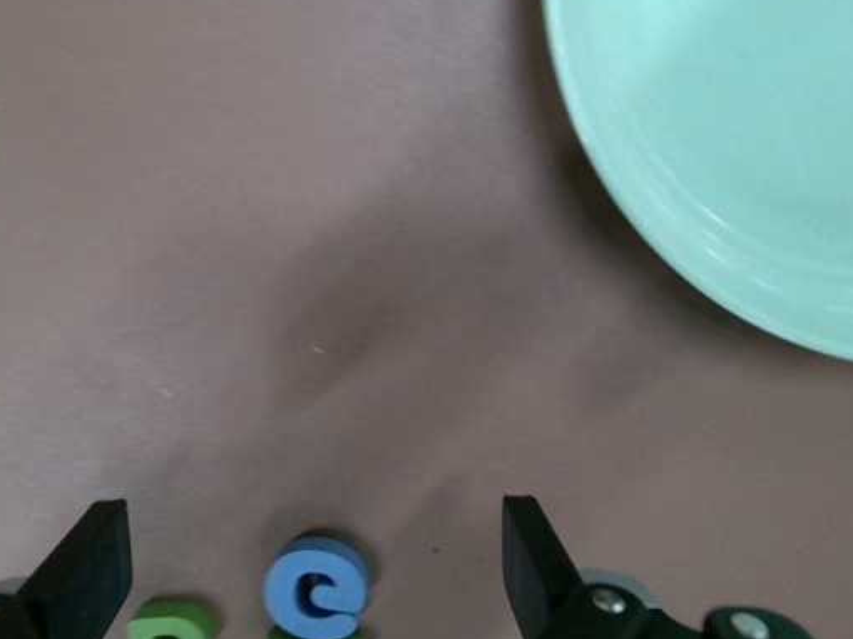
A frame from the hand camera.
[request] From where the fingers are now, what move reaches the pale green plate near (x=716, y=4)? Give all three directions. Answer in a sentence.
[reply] The end effector reaches the pale green plate with its fingertips after moving 105 millimetres to the right, 130 millimetres up and 18 millimetres forward.
